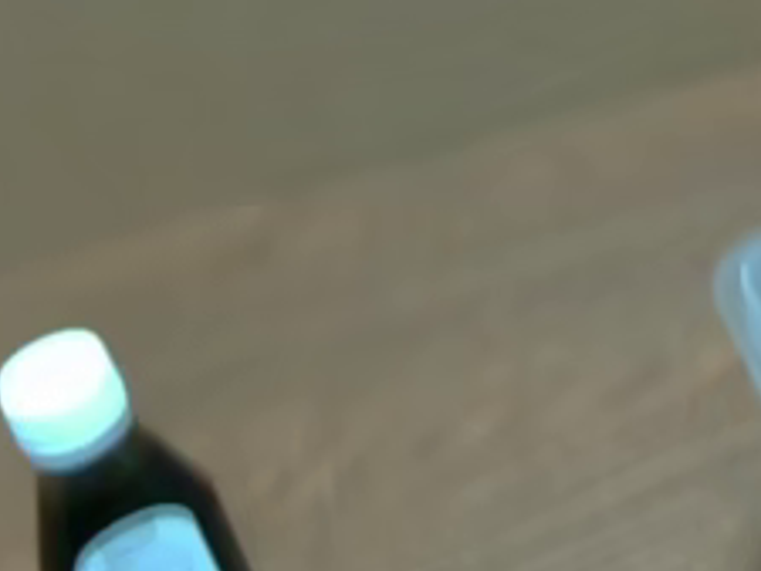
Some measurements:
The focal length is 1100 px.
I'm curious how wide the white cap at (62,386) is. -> 0.029 m.
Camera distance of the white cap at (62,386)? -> 0.286 m.
